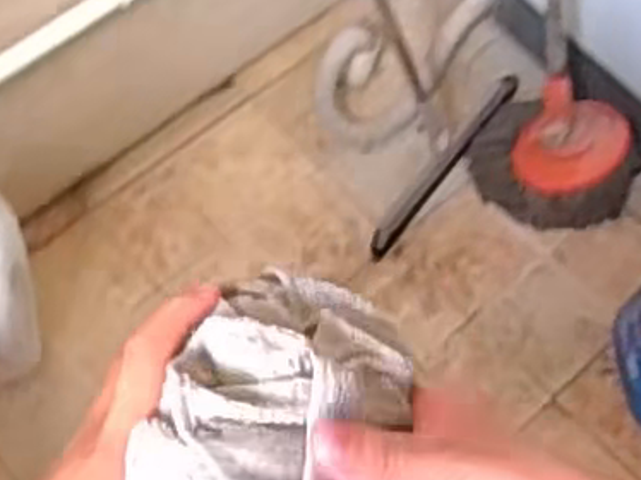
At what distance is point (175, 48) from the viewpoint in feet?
4.922

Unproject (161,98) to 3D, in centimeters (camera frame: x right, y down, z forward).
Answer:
(-21.3, -19.0, 158.1)

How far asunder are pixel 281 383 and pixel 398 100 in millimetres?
1320

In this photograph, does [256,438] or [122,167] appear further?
[122,167]

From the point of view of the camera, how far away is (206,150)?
5.388 feet

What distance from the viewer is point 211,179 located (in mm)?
1638

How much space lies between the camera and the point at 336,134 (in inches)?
66.23

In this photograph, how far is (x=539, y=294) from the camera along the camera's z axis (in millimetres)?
1632

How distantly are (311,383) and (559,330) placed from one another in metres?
1.234

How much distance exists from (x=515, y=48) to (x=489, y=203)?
252mm

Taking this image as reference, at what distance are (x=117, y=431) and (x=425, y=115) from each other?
4.204 feet

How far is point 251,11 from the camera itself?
156.8 centimetres

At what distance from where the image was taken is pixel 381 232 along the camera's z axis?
5.423 ft

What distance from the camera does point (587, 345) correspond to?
1.599m

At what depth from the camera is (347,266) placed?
1638 millimetres

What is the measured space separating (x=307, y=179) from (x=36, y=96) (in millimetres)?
437

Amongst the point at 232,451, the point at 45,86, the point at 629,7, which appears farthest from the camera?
the point at 629,7

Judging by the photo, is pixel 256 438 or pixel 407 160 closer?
pixel 256 438

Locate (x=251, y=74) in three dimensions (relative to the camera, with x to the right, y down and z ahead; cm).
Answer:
(-10.0, -23.7, 169.9)

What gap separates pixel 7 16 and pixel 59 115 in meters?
0.193

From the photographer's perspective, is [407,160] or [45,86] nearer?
[45,86]

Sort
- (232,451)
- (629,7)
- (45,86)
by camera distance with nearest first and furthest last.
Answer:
(232,451) < (45,86) < (629,7)

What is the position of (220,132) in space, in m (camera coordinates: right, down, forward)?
(-0.139, -0.149, 1.639)
